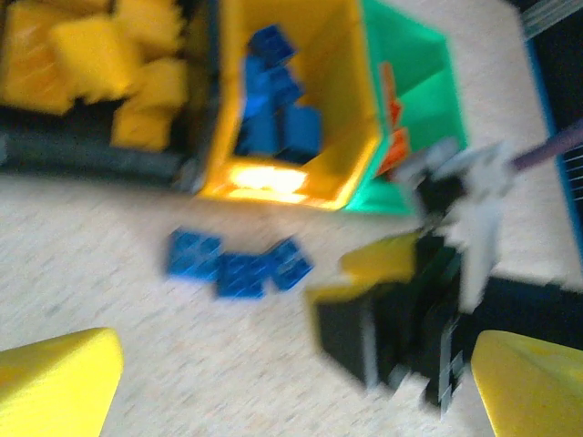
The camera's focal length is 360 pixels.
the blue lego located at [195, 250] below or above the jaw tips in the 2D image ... Above
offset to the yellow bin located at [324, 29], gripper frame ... Right by 0.023 meters, up by 0.080 meters, forward by 0.290 meters
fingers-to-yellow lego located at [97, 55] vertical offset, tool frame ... Up by 0.065 meters
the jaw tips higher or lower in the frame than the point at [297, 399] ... Higher
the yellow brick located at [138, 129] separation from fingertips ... 0.202 meters
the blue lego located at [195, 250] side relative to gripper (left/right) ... Left
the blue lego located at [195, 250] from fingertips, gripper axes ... Left by 0.067 meters, down by 0.053 meters, forward by 0.131 meters
